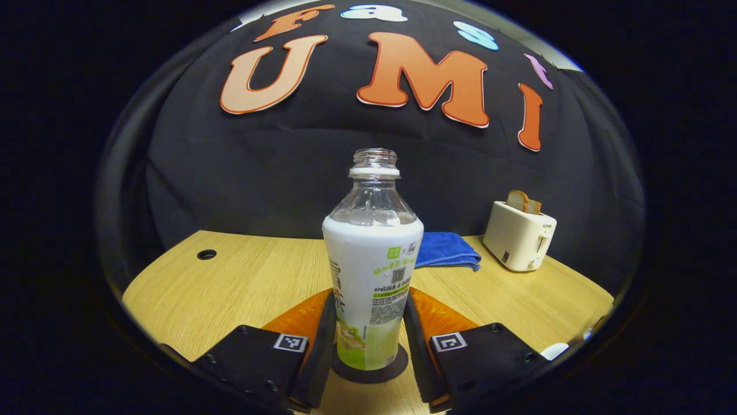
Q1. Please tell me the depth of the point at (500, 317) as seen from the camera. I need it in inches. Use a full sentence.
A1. The distance from the camera to the point at (500, 317) is 8.6 in.

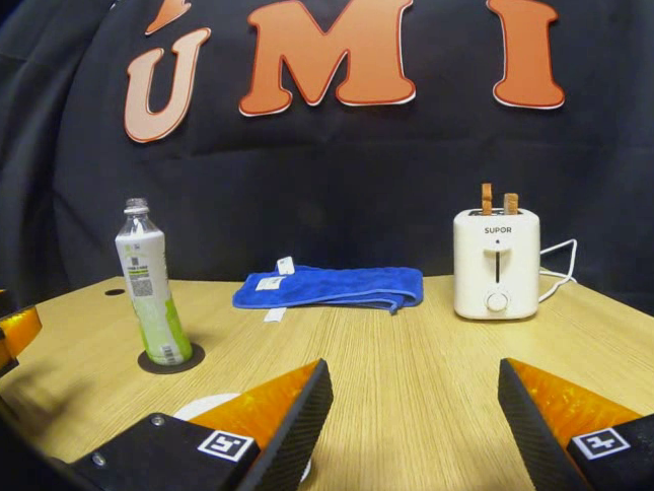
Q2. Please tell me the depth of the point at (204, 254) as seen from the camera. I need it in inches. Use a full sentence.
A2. The distance from the camera to the point at (204, 254) is 33.2 in.

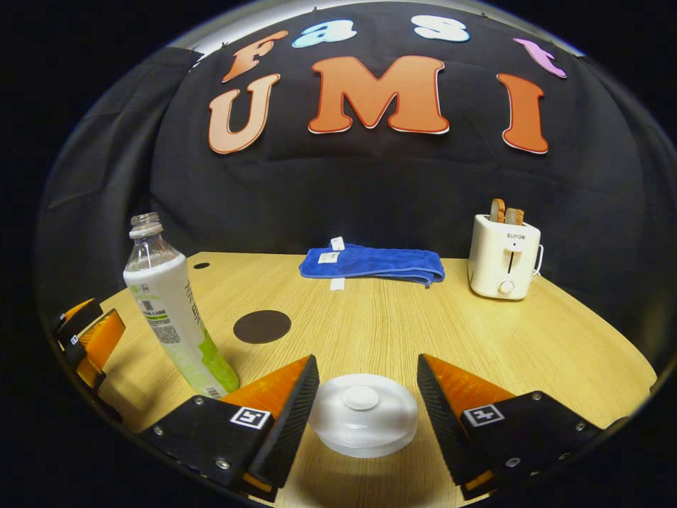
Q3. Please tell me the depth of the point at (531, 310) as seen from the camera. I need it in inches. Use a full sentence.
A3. The distance from the camera to the point at (531, 310) is 12.9 in.

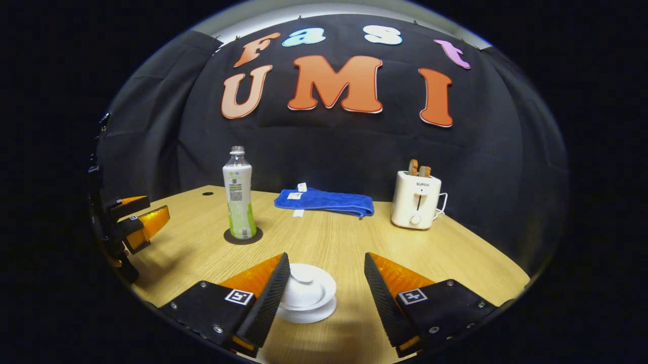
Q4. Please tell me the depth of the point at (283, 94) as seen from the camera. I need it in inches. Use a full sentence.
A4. The distance from the camera to the point at (283, 94) is 24.1 in.

